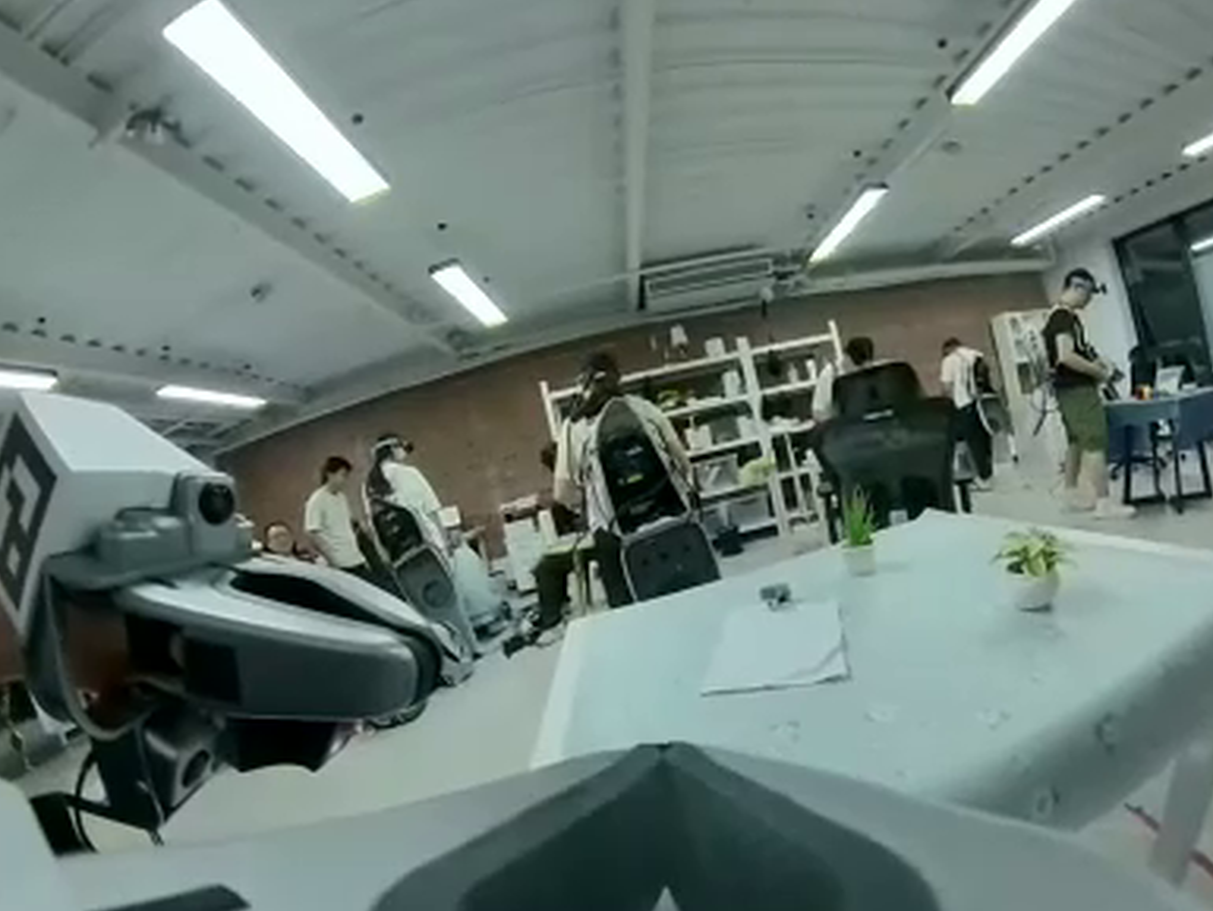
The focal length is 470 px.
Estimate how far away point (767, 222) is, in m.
3.92
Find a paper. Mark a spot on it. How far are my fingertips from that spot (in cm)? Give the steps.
Where the fingertips would meet: pixel (630, 735), depth ≈ 10.7 cm
Paper: pixel (779, 644), depth ≈ 53.2 cm
Forward = object depth − fingertip depth = 53.2 − 10.7 = 42.5 cm
Right of the fingertips ≈ 14.6 cm
Down from the fingertips ≈ 10.1 cm
Straight-line distance = √(forward² + right² + down²) = √(42.5² + 14.6² + 10.1²) = 46.1 cm
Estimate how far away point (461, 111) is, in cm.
182.7
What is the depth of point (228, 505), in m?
0.16
